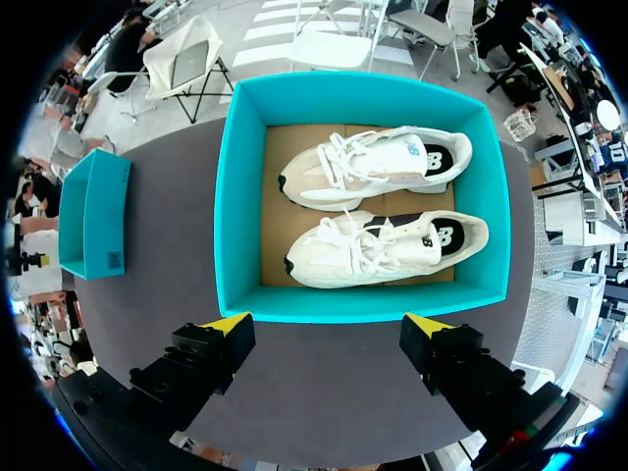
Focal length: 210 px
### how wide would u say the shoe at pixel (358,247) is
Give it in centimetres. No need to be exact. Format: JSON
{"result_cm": 8}

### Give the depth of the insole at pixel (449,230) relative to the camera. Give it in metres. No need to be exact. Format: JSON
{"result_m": 0.29}

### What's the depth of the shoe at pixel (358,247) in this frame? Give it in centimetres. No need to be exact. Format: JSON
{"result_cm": 25}

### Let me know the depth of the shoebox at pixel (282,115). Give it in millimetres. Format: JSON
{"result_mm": 292}

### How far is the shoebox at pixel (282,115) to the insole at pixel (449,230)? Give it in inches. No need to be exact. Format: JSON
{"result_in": 13}

